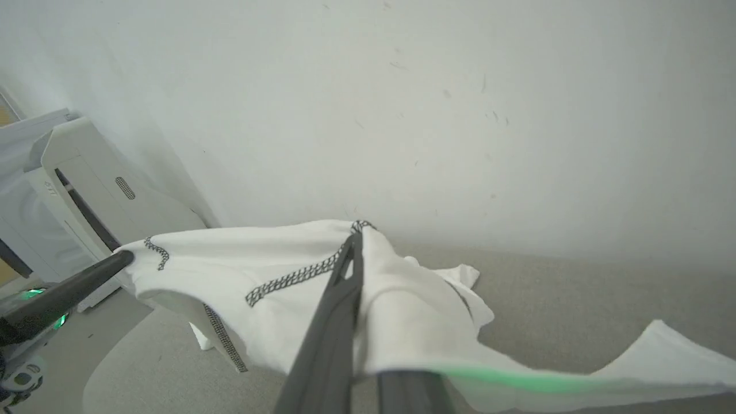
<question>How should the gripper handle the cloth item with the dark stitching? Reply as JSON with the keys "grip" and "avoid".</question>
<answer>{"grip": "pinch a folded edge firmly but gently", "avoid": "pulling hard on the seams or dragging it over sharp edges"}</answer>
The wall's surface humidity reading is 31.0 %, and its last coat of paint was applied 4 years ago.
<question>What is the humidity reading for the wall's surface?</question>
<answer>31.0 %</answer>
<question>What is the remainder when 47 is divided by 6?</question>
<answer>The remainder is 5, because 6 times 7 is 42 and 47 minus 42 is 5.</answer>
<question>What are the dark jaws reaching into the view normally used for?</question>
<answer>Gripping and holding objects</answer>
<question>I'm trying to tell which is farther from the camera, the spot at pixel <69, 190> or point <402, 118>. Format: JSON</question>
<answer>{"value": "spot at pixel <69, 190>"}</answer>
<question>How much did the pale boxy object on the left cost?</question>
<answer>The photo can't show what it cost, so I can't tell.</answer>
